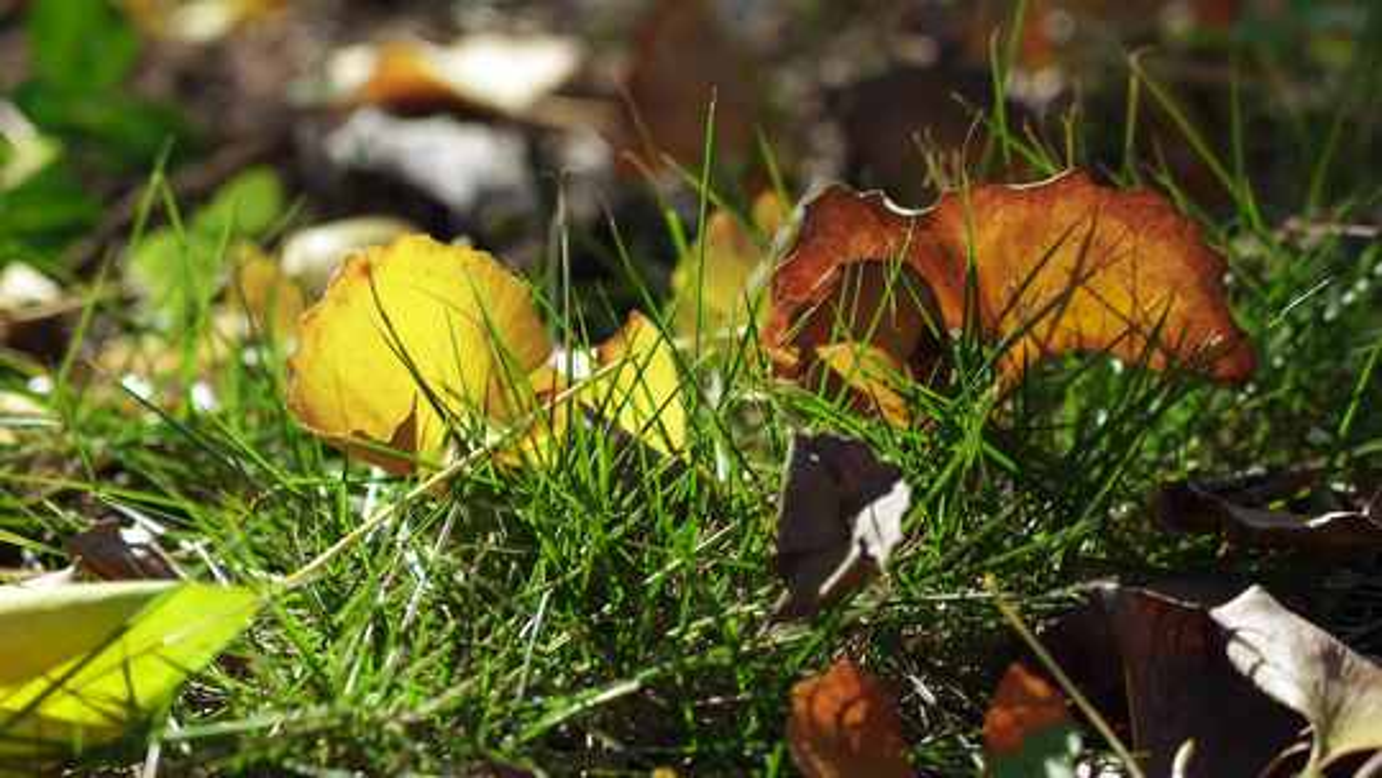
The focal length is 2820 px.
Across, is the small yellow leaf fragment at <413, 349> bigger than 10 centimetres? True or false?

false

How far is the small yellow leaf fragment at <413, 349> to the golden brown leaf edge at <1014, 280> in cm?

9.8

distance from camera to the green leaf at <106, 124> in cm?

76.4

